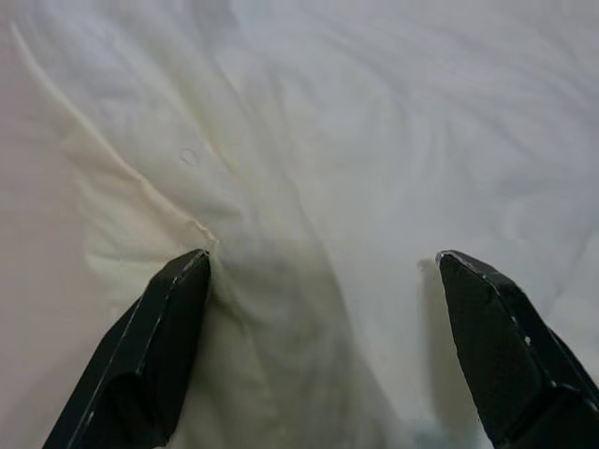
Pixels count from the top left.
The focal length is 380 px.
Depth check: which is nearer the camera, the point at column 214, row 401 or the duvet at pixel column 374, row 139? the point at column 214, row 401
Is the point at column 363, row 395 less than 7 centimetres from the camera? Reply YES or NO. NO
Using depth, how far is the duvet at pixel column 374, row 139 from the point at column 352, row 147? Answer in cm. 1.0 centimetres
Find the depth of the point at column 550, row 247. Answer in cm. 13.7 centimetres
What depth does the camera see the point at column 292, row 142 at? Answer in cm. 13.7 centimetres
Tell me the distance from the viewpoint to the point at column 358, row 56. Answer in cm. 17.5 centimetres
